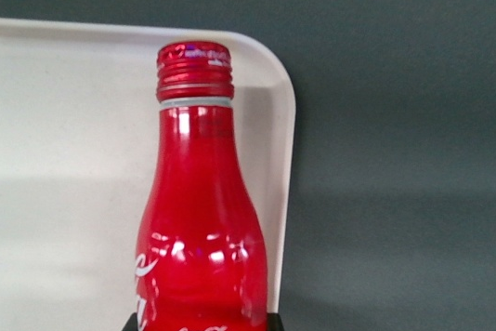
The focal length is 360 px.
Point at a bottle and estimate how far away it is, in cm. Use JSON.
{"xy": [202, 256], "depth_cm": 11.7}
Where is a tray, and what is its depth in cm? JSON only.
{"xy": [40, 110], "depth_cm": 17.9}
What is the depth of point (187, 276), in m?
0.118
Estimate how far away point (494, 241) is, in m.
0.184
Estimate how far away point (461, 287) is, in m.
0.187
